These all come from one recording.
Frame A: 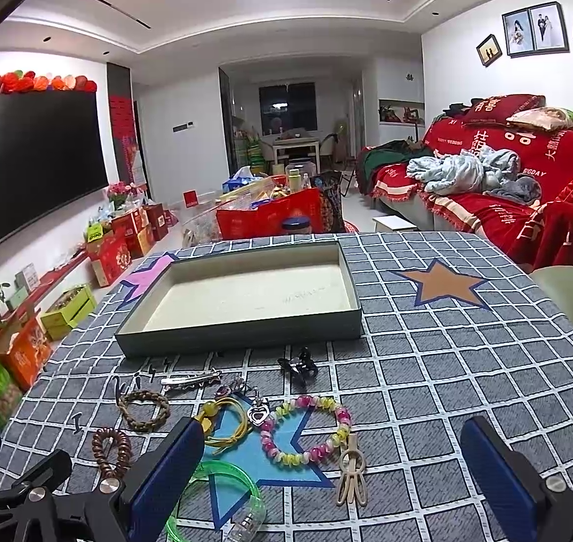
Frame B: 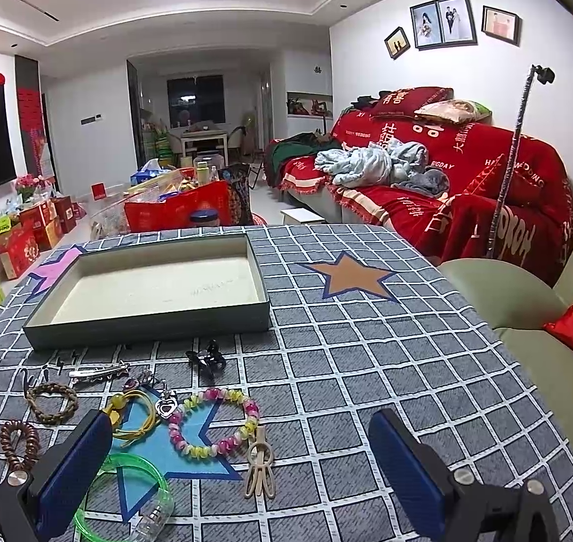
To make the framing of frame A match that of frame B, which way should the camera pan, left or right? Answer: Right
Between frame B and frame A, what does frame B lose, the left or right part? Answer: Left
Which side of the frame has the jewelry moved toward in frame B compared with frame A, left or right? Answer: Left
